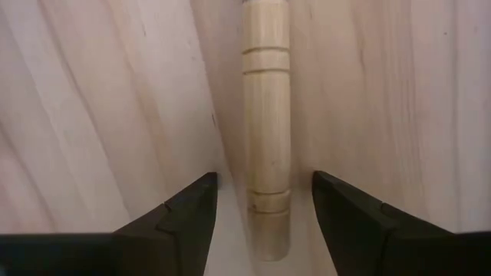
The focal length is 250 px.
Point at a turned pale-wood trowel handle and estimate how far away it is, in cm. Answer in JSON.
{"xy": [266, 25], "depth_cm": 8.2}
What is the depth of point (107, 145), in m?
0.106
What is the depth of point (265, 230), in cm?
9.1
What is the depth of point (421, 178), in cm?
11.1
